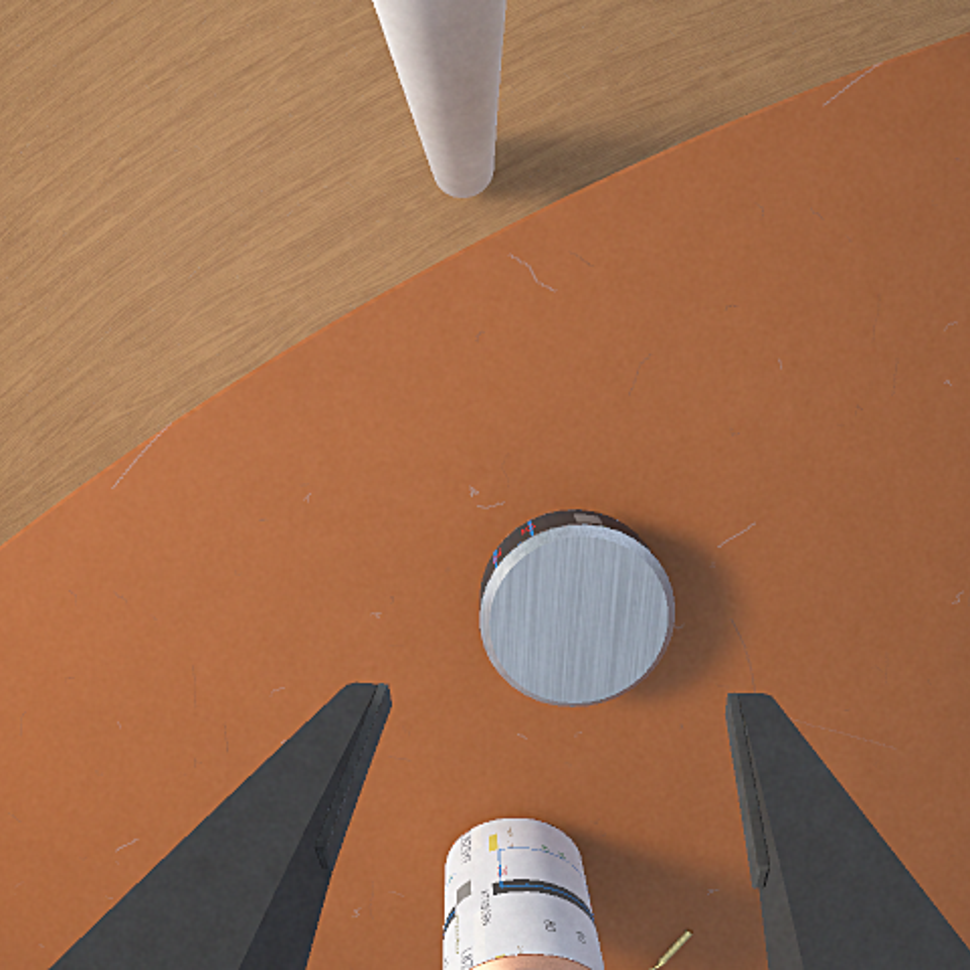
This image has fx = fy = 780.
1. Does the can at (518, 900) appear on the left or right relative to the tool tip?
Left.
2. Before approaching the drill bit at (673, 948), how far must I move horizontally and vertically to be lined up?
Translate 4.9 cm to the right and 33.4 cm down.
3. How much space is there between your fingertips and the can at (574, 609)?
19.1 cm away.
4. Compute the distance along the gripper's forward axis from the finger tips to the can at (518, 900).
10.3 cm.
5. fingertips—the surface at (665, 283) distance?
That's about 24.2 cm.
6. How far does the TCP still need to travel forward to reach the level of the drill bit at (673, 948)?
I'd say 15.8 cm.
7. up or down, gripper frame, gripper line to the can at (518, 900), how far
The can at (518, 900) is 20.7 cm down.
